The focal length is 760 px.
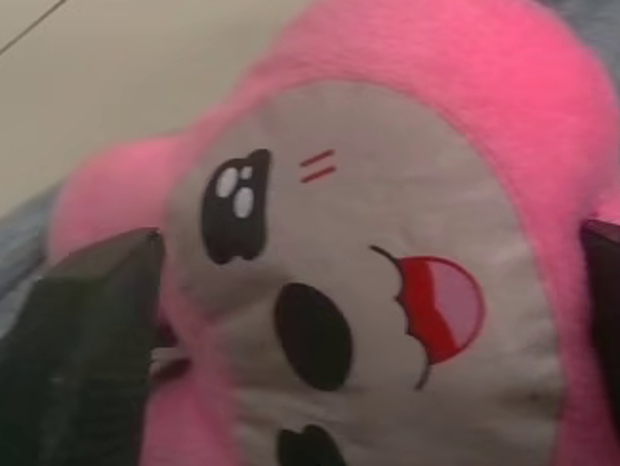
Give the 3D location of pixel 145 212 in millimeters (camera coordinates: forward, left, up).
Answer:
(110, 24, 3)

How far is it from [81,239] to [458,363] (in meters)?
0.061

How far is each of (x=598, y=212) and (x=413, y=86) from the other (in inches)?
1.16

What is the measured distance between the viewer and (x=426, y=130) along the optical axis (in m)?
0.091

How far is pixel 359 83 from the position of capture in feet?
0.314

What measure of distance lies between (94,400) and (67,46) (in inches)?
5.24

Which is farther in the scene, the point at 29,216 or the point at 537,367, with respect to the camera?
the point at 29,216

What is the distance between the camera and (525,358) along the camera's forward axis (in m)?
0.087

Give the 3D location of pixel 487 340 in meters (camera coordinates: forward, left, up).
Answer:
(0.087, -0.020, -0.012)

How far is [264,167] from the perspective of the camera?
0.100m

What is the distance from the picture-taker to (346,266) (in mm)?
92

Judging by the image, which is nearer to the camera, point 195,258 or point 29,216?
point 195,258

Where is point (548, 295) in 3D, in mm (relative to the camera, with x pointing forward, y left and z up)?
(87, -27, -7)

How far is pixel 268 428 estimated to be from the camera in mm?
101

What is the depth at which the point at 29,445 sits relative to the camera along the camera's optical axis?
2.42 inches

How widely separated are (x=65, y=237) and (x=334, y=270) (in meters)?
0.049

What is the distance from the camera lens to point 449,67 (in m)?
0.094

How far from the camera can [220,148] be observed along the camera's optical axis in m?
0.106

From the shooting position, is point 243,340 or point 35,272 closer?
point 243,340

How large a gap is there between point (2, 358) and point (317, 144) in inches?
1.83
